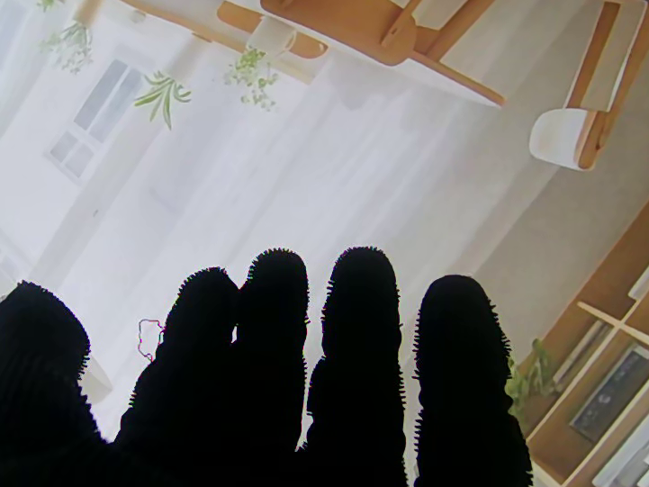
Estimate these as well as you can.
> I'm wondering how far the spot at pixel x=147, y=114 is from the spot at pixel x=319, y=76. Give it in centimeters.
Close to 19.9cm.
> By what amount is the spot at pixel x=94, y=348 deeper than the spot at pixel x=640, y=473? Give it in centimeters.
12.0cm more distance.
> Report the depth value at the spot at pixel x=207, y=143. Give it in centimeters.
Maybe 50.6cm.
